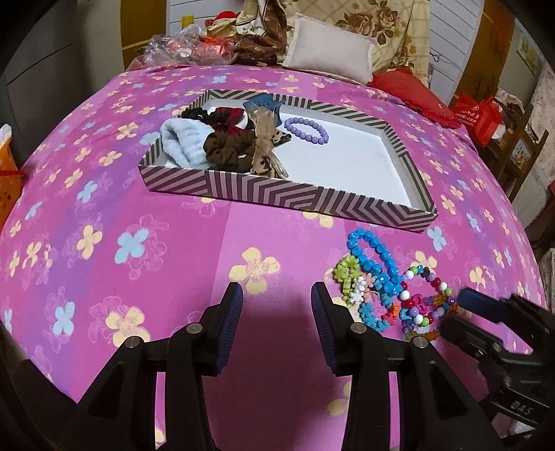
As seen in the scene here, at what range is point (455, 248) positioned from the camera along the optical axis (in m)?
0.218

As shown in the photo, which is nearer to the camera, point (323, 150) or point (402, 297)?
point (402, 297)

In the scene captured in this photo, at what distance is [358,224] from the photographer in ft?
0.704

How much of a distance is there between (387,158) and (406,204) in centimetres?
10.2

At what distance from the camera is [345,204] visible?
19.6 cm

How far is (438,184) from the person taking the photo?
29.8cm

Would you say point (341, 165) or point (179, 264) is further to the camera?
point (341, 165)

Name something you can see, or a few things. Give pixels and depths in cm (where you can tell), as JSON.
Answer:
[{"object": "shallow striped box", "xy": [278, 198], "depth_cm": 20.0}, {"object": "brown scrunchie", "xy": [225, 151], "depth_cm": 19.8}, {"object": "tan bow", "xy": [265, 149], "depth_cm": 21.1}, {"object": "blue clip", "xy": [264, 104]}, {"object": "purple bead bracelet", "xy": [307, 130]}, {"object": "pale blue fluffy band", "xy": [184, 146]}]

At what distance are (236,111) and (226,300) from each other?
0.971 ft

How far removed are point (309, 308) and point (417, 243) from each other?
0.509 feet

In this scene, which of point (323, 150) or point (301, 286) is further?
point (323, 150)

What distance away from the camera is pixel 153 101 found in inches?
13.86

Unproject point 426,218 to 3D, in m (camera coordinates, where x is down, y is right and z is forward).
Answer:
(-0.016, 0.166, 0.197)

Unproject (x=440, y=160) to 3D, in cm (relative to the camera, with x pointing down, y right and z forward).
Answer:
(-16.7, 37.0, 36.2)

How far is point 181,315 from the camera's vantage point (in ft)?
0.472

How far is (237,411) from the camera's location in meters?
0.109

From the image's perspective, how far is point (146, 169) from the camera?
0.177 m

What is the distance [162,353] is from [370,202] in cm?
19.7
